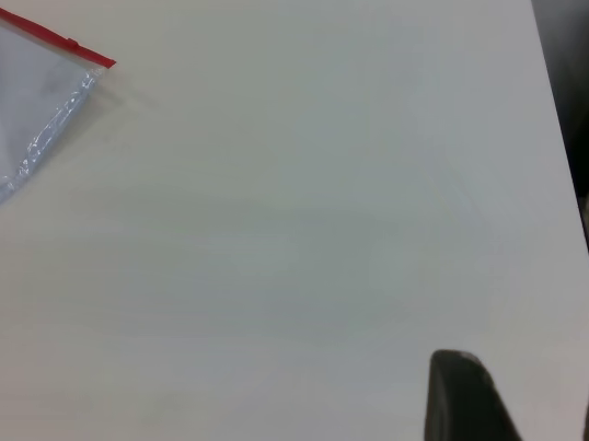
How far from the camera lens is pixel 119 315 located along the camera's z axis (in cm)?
49.1

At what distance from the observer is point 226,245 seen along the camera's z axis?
52.9 cm

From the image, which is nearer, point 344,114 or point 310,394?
point 310,394

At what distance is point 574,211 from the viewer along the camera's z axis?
579 millimetres

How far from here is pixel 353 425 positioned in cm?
46.8

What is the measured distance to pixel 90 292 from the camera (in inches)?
19.62

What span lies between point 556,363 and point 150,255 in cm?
31.7

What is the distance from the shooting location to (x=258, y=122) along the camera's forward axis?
59.4 cm

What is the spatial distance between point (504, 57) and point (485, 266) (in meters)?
0.238

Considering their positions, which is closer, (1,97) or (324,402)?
(324,402)

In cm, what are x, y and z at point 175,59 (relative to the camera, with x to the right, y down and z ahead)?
(-11.1, -15.1, 62.1)

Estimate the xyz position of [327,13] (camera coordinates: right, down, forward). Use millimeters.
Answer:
(33, -208, 672)

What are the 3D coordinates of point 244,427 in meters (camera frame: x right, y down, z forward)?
(-0.034, 0.142, 0.460)

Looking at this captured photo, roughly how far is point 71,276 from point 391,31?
1.274 ft

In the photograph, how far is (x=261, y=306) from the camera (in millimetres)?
505

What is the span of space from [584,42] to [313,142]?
1.842 feet

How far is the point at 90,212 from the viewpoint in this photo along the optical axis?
531 millimetres

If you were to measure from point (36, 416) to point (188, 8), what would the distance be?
16.02 inches

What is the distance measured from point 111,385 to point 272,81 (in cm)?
30.9

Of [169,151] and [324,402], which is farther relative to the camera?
[169,151]

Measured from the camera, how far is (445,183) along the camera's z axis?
57.9 cm
